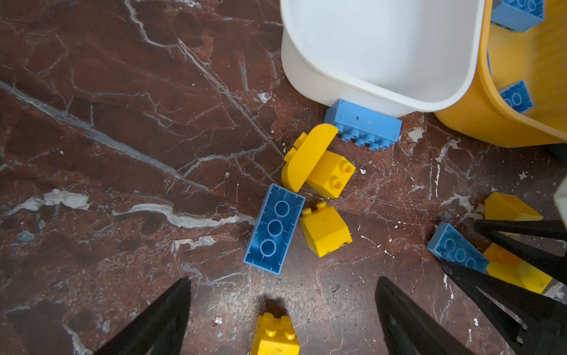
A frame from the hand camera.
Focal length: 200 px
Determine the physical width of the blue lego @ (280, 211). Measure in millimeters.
About 32 mm, judging by the image.
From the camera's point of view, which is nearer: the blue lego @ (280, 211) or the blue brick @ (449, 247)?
The blue lego, I think.
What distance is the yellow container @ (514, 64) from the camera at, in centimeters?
The yellow container @ (514, 64) sits about 25.2 cm away.
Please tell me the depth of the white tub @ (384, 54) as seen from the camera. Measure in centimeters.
22.0 cm, roughly.
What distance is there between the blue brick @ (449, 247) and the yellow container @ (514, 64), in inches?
~9.4 in
